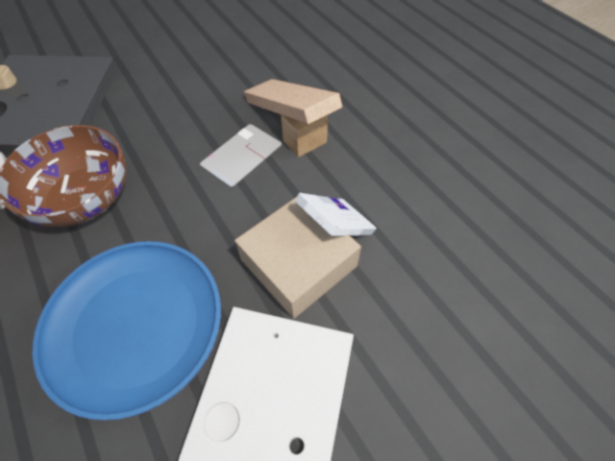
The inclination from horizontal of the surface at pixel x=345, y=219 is 46 deg.
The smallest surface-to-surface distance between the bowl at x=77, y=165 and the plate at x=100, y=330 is 3.9 cm.
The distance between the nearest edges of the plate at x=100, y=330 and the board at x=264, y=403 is 0.5 cm.
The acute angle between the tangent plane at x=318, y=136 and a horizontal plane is 90 deg.
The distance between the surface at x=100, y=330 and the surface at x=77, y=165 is 20.5 cm.
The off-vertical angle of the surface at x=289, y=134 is 0 deg.
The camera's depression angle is 58 deg.
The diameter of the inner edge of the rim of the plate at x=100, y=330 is 15.2 cm.
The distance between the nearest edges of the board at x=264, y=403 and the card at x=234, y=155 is 15.1 cm.
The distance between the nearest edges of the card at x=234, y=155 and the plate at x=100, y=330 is 9.8 cm.
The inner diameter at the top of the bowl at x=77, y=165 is 11.6 cm.
